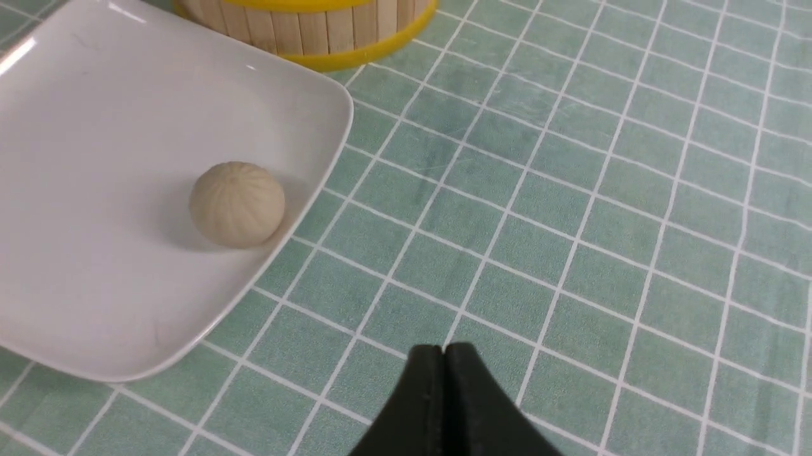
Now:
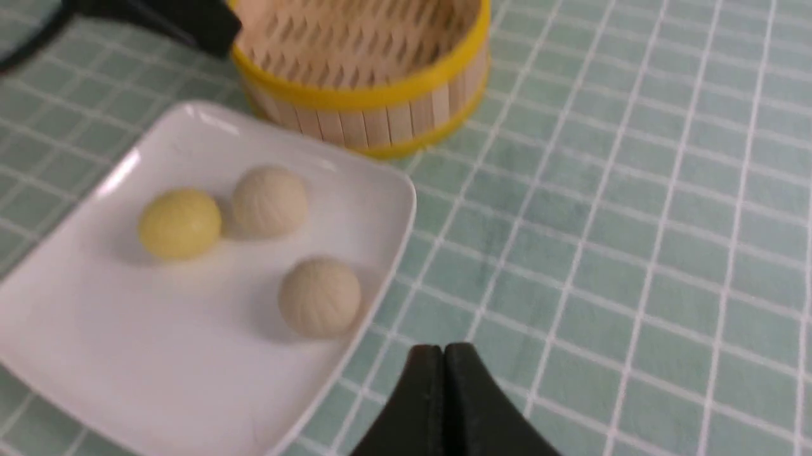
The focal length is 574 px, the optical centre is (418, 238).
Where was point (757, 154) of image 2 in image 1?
[709, 96]
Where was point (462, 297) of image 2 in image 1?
[397, 215]
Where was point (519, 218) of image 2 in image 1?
[463, 141]
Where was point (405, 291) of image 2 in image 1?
[334, 205]
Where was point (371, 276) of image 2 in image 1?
[298, 187]
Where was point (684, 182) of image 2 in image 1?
[634, 119]
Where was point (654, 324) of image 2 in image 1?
[590, 250]
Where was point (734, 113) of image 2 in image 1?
[691, 55]
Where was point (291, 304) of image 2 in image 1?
[203, 203]
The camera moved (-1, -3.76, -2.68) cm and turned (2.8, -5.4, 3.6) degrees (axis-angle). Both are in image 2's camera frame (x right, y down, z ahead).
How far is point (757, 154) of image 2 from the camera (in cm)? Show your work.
Match in image 1: (709, 96)
Lens distortion: small
With the camera's turn undone = (709, 96) rotated by (-2.8, 5.4, -3.6) degrees = (767, 98)
Parallax in y = 98 - 154 = -56 px
Pixels from centre = 98 - 238 = -140 px
Depth = (focal length * move down - pixels from centre * move ahead) / parallax = (574 * (-3.76) - (-140) * (-2.68)) / (-56) = (-2158.24 - 375.2) / (-56) = -2533.44 / (-56) = 45.2 cm
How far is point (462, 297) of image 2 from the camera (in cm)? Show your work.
Match in image 1: (397, 215)
Lens distortion: small
With the camera's turn undone = (397, 215) rotated by (-2.8, 5.4, -3.6) degrees = (451, 243)
Parallax in y = 243 - 297 = -54 px
Pixels from centre = 243 - 238 = 5 px
Depth = (focal length * move down - pixels from centre * move ahead) / parallax = (574 * (-3.76) - 5 * (-2.68)) / (-54) = (-2158.24 - (-13.4)) / (-54) = -2144.84 / (-54) = 39.7 cm
